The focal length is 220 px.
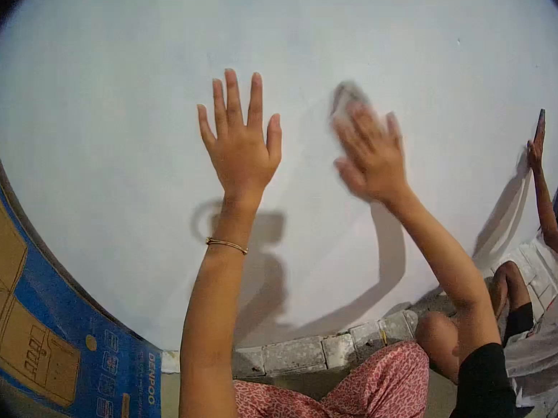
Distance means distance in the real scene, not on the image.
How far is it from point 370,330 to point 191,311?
66.9 cm

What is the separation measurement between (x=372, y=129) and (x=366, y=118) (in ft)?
0.060

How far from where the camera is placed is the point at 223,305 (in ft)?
0.781

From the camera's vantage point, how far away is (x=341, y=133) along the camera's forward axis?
0.283 m

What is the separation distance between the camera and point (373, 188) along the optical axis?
30.6 centimetres

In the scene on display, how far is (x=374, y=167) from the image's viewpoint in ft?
0.948

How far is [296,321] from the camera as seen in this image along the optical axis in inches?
23.39

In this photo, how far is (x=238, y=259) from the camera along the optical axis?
27.3 cm

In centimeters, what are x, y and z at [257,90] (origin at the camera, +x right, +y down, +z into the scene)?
(-2.6, -14.3, 24.0)

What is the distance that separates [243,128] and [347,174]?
16.2cm

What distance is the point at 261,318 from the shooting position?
55.3 centimetres

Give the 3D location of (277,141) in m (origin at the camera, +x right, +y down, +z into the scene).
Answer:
(-0.002, -0.086, 0.273)

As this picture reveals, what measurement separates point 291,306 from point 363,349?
1.129ft

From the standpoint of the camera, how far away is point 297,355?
636 millimetres

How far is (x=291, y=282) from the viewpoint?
480mm

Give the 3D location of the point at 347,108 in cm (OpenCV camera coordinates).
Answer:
(9.0, -13.5, 26.5)
